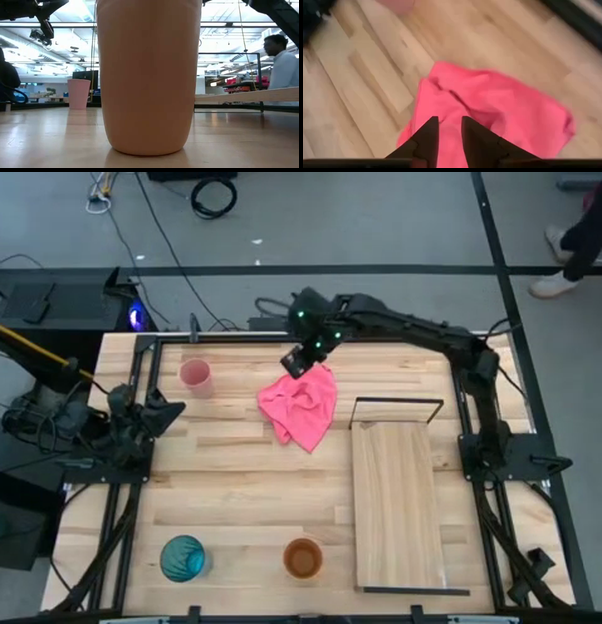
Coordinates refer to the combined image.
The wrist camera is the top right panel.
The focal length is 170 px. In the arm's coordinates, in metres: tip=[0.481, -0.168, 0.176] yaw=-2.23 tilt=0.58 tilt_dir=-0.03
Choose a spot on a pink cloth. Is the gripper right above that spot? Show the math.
Pink cloth: at (495, 108)
Spot straight below the gripper: (481, 116)
Gap right in the image ≈ 0.021 m
Gap up in the image ≈ 0.012 m
Image right, in the arm's axes = (cos(yaw), sin(yaw)) = (cos(-2.23), sin(-2.23)) = (-0.612, -0.790)
Image up, in the arm's axes = (-sin(yaw), cos(yaw)) = (0.790, -0.612)
Move = gap right * image right + gap up * image up = 0.021 * (-0.612, -0.790) + 0.012 * (0.790, -0.612) = (-0.003, -0.024) m
Goal = tip + move = (0.481, -0.168) + (-0.003, -0.024) = (0.478, -0.192) m
Length of the move = sqrt((-0.003)^2 + (-0.024)^2) = 0.024 m
Lined up (within 0.02 m)? 0.024 >= 0.02, so no
